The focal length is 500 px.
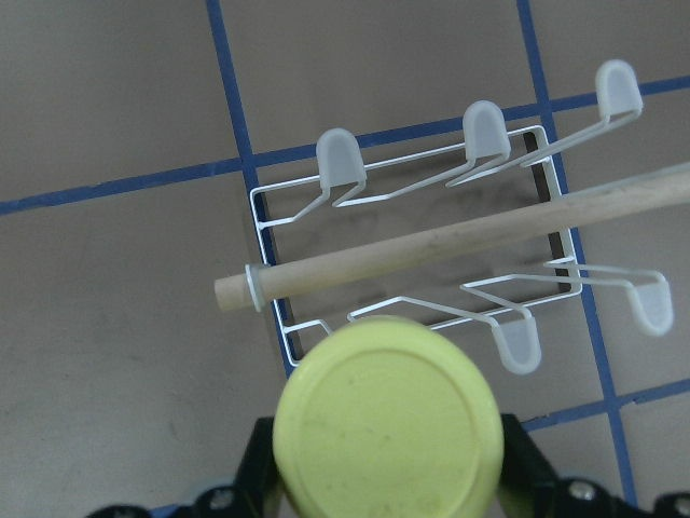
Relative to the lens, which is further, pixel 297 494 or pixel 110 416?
pixel 110 416

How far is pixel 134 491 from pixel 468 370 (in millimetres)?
328

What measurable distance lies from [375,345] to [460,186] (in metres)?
0.28

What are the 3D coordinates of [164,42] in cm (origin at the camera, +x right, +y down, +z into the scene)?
(-13.5, -16.0, 37.0)

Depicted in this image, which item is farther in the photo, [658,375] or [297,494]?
[658,375]

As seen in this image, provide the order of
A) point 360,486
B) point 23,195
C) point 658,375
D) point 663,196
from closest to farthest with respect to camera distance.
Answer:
1. point 360,486
2. point 663,196
3. point 23,195
4. point 658,375

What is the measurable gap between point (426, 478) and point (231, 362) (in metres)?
0.27

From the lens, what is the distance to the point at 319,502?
0.13m

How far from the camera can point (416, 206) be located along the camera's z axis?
0.38 meters

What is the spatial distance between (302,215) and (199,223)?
0.08m

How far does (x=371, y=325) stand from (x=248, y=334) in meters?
0.25

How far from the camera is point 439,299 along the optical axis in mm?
384

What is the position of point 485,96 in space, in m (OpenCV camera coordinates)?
(0.107, -0.126, 0.390)

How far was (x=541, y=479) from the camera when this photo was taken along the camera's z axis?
0.378 feet

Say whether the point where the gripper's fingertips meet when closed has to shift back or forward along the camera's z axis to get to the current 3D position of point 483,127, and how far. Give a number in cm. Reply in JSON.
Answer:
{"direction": "forward", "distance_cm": 6.1}

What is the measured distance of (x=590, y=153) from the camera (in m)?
0.40

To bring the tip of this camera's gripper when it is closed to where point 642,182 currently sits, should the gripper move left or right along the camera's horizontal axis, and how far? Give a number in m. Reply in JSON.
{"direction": "right", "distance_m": 0.115}

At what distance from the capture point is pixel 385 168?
14.98 inches

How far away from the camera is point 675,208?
0.40m

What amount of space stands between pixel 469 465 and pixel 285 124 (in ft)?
0.99

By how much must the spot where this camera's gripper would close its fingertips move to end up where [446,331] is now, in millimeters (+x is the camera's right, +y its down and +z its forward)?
(64, -2, 224)

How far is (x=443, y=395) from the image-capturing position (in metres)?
0.13

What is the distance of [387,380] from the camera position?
0.13 metres

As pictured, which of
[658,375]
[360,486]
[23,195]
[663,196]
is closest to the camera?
[360,486]

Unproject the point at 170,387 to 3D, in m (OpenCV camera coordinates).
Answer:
(-0.129, 0.094, 0.367)

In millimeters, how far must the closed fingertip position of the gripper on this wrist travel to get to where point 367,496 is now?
36

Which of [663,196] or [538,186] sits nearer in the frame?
[663,196]
